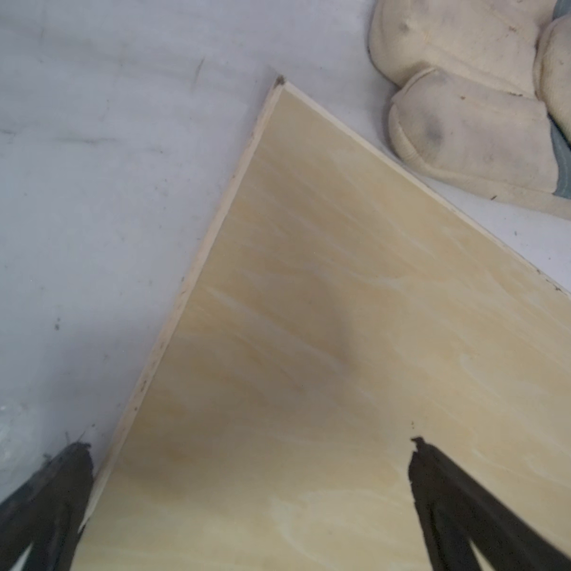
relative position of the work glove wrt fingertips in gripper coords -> right 0.128 m, up 0.088 m and forward 0.092 m
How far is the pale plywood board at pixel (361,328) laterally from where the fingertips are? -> right 0.040 m
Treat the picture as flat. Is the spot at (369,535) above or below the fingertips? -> below
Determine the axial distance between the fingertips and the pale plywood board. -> 0.040 m
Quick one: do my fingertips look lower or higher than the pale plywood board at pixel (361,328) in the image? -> lower
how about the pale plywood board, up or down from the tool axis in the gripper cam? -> up
